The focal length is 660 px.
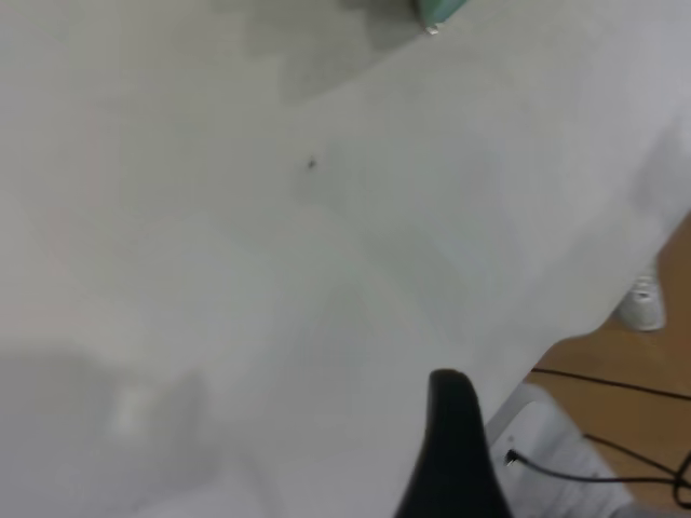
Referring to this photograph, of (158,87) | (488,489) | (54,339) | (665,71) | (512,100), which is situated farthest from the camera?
(665,71)

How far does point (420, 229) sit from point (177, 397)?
0.215 m

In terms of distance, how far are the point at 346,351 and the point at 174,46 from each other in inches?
9.27

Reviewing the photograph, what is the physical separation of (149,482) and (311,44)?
31.8cm

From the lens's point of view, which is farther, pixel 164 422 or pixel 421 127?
pixel 421 127

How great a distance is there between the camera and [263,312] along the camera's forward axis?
1.447 ft

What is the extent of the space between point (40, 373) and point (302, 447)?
0.554ft

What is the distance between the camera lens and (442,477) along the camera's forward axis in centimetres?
9.0

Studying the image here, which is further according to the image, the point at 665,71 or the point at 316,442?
the point at 665,71

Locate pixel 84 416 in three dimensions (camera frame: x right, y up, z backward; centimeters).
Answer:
(-15.6, -8.7, -38.8)

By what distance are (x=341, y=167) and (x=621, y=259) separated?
0.280 m

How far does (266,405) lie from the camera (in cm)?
43.5

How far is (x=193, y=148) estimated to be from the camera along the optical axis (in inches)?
17.18

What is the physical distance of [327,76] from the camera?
1.602ft

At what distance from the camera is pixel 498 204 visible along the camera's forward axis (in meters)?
0.541

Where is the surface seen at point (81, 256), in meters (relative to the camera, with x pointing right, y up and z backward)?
(-0.162, 0.006, -0.397)

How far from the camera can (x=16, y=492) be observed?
0.369 m

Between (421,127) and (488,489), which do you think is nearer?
(488,489)

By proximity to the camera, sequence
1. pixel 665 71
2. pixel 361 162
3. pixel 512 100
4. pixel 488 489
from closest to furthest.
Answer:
pixel 488 489 < pixel 361 162 < pixel 512 100 < pixel 665 71

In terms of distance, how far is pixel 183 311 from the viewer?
41.8 cm

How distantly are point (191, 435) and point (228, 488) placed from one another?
0.042 m

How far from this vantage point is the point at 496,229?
0.536m

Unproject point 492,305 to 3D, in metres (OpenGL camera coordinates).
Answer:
(0.111, -0.031, -0.524)
